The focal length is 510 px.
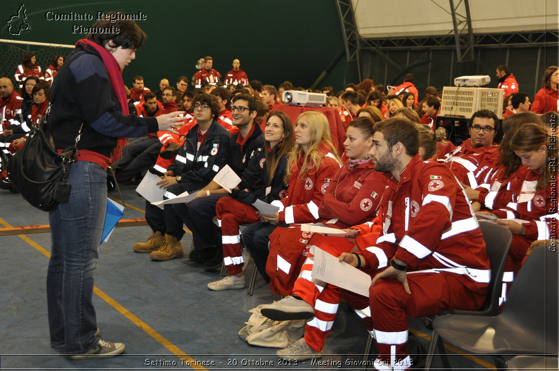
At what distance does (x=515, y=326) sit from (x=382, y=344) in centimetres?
61

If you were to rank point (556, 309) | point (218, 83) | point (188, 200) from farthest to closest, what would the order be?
point (218, 83) → point (188, 200) → point (556, 309)

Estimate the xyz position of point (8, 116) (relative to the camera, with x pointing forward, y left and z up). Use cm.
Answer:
(792, 421, 108)

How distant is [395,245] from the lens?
273 centimetres

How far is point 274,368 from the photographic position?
2.79m

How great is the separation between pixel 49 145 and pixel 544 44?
13.5 m

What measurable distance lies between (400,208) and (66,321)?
6.10 feet

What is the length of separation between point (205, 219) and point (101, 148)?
1.71 metres

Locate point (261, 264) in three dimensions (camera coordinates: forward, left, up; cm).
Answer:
(380, 13, -59)

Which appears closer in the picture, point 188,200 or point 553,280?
point 553,280

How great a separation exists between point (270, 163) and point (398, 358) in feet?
6.78

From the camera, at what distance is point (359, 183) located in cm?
318

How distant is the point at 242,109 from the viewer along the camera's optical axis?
4.49 m

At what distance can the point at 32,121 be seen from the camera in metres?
7.00

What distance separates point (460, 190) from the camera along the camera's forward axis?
2576 mm

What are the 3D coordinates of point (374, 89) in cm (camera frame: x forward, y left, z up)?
(994, -185, 188)

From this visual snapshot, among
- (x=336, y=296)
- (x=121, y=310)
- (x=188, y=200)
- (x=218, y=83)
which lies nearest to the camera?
(x=336, y=296)

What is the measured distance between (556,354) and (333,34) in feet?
54.6

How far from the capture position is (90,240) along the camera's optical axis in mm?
2682

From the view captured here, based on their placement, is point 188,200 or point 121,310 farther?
point 188,200

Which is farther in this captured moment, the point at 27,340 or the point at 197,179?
the point at 197,179

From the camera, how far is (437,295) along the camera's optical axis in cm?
243

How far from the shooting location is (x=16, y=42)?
10742 mm
